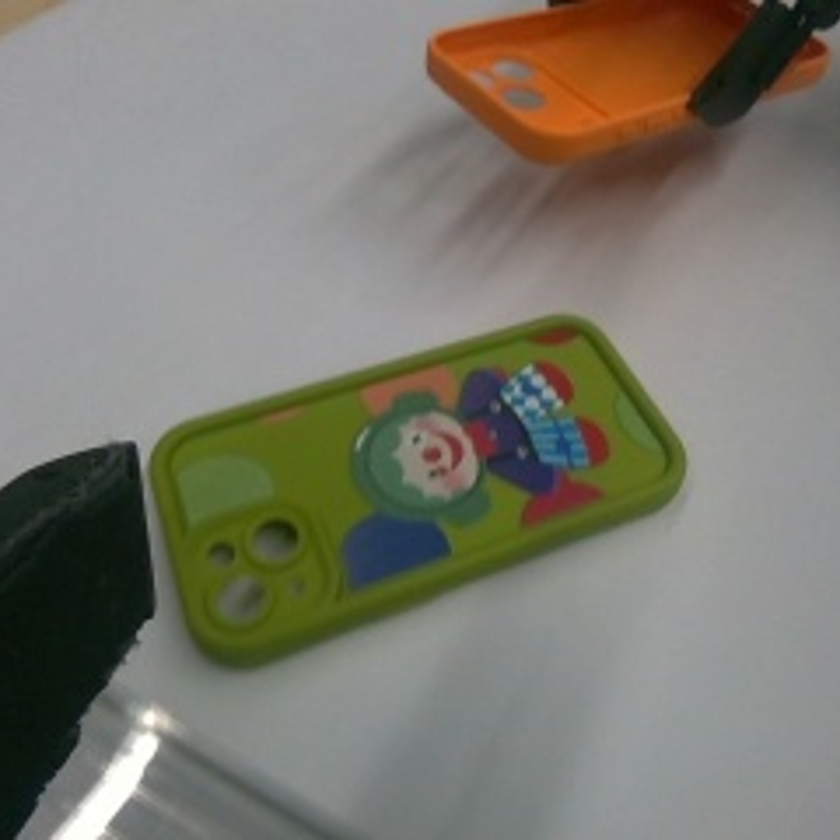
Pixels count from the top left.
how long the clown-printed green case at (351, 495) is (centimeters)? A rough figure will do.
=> 15
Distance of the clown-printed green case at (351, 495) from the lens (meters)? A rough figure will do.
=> 0.22
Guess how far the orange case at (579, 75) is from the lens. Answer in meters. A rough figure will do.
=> 0.28
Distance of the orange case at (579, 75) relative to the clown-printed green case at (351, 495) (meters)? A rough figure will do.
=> 0.18
